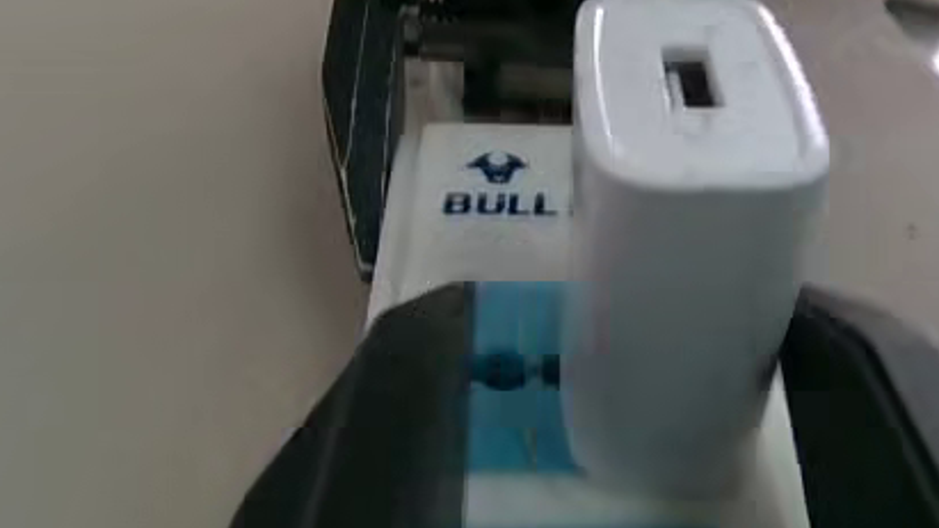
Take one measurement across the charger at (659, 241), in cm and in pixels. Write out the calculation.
Physical size: about 2.3 cm
Edge pixels: (571, 238), (806, 248)
Apparent size = sqrt((806 - 571)^2 + (248 - 238)^2) = 235 px
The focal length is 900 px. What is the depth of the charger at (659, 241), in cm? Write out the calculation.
Depth = focal length * physical size / apparent size = 900 * 2.3 / 235 = 8.8 cm
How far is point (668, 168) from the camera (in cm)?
8.1
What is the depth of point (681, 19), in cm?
10.8
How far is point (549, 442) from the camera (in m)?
0.110
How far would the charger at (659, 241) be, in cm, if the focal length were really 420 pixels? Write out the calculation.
Depth = focal length * physical size / apparent size = 420 * 2.3 / 235 = 4.1 cm
